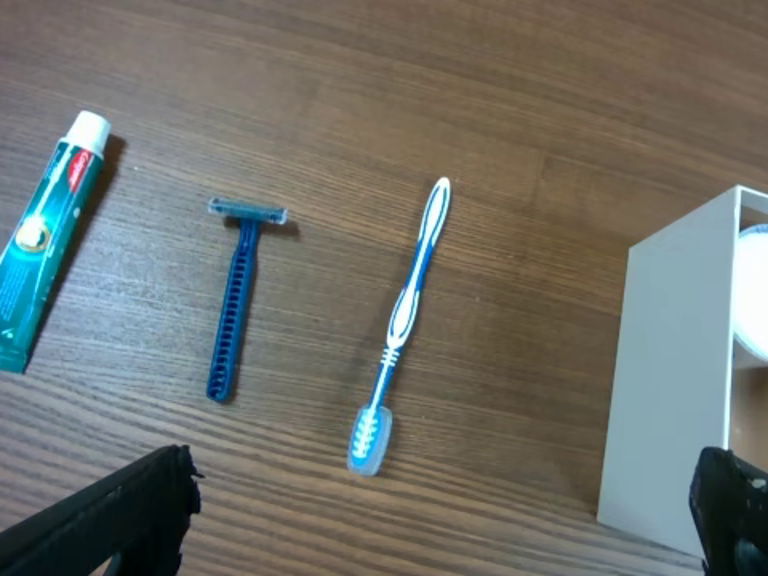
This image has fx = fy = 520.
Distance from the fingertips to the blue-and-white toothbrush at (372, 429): 19 centimetres.
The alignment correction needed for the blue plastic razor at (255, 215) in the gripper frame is 11 centimetres to the left and 2 centimetres down.
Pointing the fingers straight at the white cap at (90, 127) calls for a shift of 20 centimetres to the left and 3 centimetres up.
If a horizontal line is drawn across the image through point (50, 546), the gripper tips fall above it.
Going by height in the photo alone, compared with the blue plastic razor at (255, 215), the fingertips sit lower.
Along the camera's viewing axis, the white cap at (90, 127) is 29 centimetres out.
